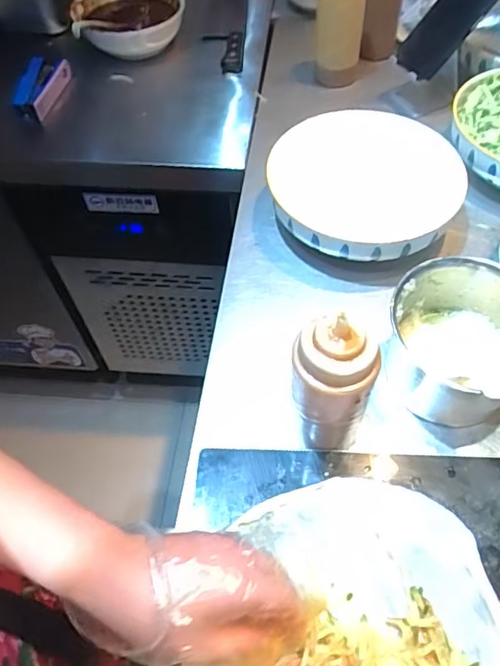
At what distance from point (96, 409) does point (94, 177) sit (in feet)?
2.654

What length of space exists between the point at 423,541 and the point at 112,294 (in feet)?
2.468

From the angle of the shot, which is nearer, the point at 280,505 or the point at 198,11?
the point at 280,505

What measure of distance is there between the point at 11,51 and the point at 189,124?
1.095 feet

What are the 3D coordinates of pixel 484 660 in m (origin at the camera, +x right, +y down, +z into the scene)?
(0.166, 0.231, 0.379)

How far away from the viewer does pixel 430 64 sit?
0.739 meters

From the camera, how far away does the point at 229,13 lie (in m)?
1.065

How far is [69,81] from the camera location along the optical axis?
2.752 feet

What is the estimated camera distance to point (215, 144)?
0.758 m

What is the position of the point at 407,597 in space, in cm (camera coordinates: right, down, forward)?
(11.9, 19.8, 40.4)

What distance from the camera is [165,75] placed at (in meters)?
0.859

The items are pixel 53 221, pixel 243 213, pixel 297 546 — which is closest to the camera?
pixel 297 546

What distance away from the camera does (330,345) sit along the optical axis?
37.4 cm

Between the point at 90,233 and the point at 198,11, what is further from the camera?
the point at 198,11

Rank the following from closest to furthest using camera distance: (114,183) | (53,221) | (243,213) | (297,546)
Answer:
(297,546)
(243,213)
(114,183)
(53,221)

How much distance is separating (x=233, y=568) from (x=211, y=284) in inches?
26.44

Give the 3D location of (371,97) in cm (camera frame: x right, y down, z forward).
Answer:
(19.2, -37.3, 82.9)

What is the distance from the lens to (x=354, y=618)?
1.310ft

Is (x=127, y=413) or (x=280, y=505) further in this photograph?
(x=127, y=413)

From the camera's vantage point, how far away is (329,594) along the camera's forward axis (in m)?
0.408

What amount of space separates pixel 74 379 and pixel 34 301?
447 millimetres

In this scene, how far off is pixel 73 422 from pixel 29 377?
17.9cm

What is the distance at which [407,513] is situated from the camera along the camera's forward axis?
443 mm
